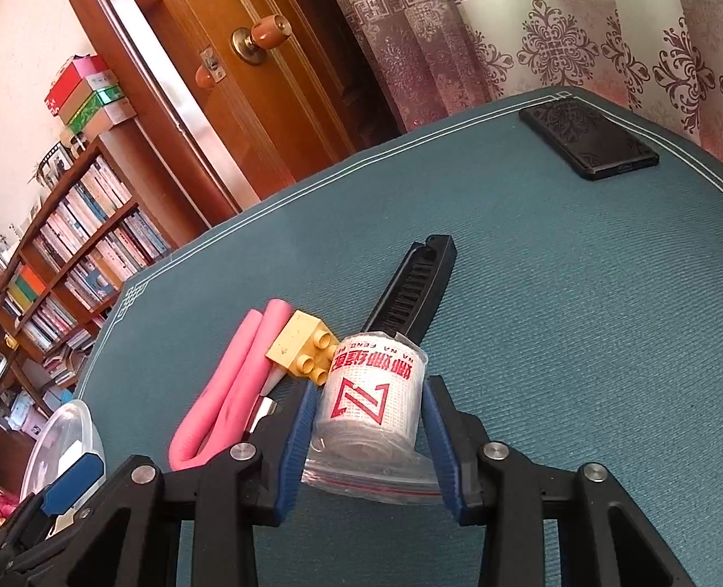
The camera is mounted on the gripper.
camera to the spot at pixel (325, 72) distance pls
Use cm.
59
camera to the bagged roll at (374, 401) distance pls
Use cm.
11
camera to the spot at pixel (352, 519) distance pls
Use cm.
13
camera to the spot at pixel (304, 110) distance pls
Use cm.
53
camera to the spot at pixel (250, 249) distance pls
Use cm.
36
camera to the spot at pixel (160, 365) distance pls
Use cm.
28
